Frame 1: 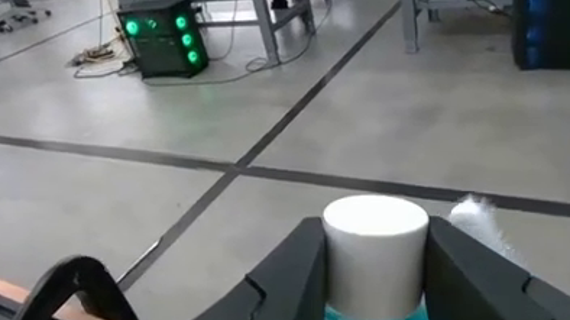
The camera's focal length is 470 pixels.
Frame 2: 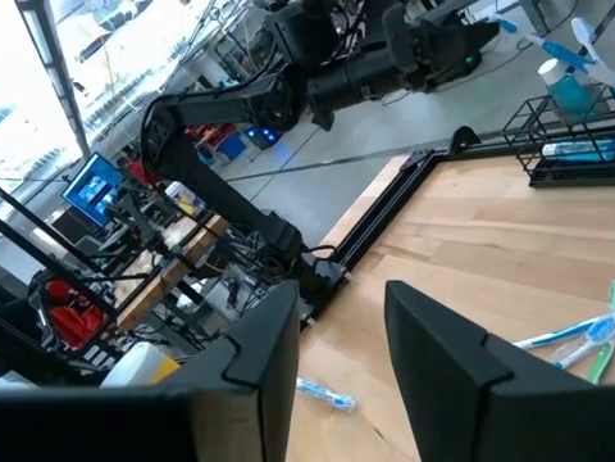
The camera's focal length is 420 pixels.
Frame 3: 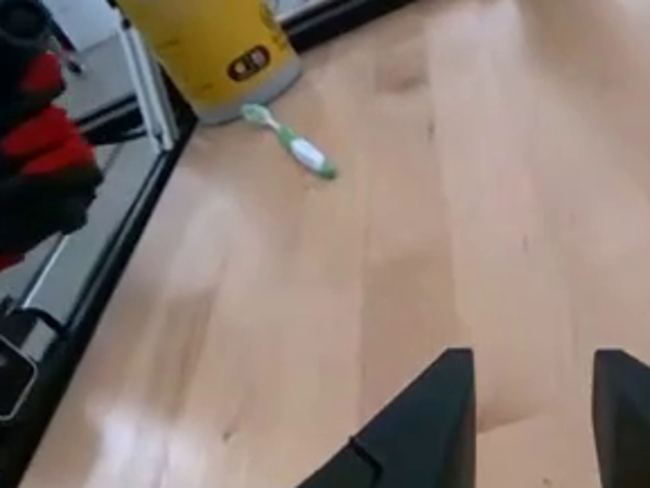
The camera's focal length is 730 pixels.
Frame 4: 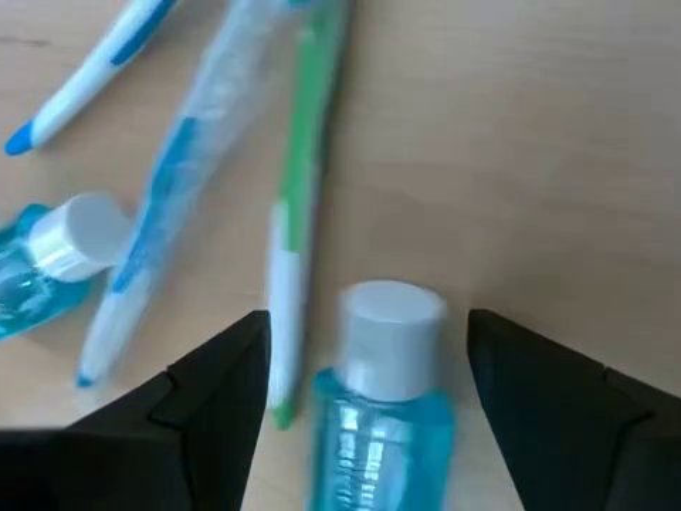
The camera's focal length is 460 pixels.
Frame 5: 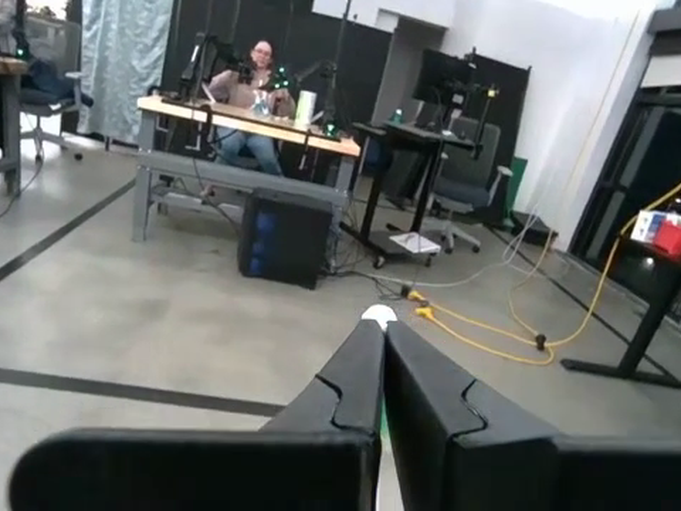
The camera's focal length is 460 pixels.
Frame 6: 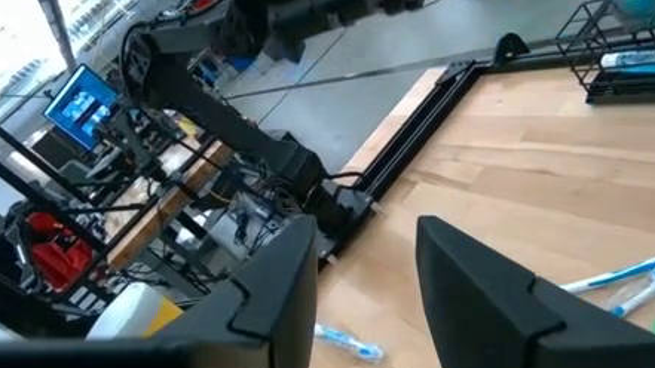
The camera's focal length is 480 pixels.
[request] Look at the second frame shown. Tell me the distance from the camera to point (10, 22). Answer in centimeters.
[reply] 341 centimeters.
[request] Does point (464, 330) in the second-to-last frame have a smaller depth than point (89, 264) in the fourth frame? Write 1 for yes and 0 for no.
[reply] 0
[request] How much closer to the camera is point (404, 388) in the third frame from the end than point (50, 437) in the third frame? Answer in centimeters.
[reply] 31 centimeters.
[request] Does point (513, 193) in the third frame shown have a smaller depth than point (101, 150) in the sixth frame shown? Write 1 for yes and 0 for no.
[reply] 1
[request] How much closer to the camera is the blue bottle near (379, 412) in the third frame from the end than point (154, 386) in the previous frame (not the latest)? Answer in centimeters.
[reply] 153 centimeters.
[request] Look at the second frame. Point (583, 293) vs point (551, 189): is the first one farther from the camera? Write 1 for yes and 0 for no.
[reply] 0
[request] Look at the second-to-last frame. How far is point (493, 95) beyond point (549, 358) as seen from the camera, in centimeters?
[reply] 53 centimeters.
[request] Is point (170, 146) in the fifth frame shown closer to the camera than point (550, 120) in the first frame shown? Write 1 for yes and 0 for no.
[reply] 0
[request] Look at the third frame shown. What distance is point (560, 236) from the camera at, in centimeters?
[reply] 32 centimeters.
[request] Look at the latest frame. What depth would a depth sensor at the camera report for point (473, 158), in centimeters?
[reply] 69 centimeters.
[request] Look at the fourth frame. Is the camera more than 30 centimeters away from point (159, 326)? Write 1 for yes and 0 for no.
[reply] 0
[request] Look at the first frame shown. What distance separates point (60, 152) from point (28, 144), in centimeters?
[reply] 34 centimeters.
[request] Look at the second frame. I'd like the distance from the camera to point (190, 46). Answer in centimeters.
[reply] 510 centimeters.
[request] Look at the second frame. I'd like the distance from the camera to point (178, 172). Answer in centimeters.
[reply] 66 centimeters.
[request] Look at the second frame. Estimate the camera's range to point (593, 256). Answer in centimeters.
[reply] 45 centimeters.
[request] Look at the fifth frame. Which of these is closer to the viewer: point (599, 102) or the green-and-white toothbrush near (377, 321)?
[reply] The green-and-white toothbrush near (377, 321).
